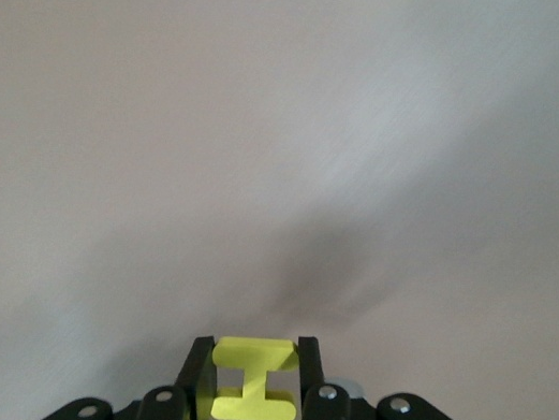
**how far away is the surface at column 177, row 33 from the camera in this shot
Use centimetres. Roughly is fine.**
21 cm

**camera to the surface at column 245, row 219 distance pls
Use centimetres. Roughly is fine.**
21 cm

**Which sits closer to the camera, the surface at column 347, row 413 or the surface at column 532, row 361, in this frame?**
The surface at column 347, row 413

